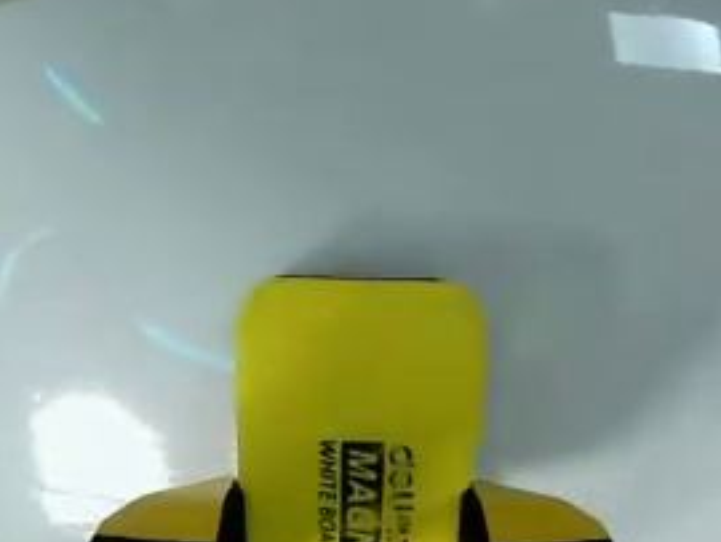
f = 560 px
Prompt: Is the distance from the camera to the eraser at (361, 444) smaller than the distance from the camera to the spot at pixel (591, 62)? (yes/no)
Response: Yes.

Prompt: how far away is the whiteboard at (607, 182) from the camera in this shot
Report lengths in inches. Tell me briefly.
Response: The camera sees the whiteboard at (607, 182) at a depth of 5.3 in.

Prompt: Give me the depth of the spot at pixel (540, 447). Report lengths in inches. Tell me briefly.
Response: The spot at pixel (540, 447) sits 5.3 in from the camera.

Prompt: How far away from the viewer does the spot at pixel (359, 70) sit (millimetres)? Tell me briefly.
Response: In camera coordinates, the spot at pixel (359, 70) has a depth of 135 mm.

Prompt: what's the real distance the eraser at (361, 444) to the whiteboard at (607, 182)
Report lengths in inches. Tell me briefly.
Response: The distance from the eraser at (361, 444) to the whiteboard at (607, 182) is 3.6 in.

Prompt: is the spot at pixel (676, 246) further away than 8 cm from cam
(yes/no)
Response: Yes.

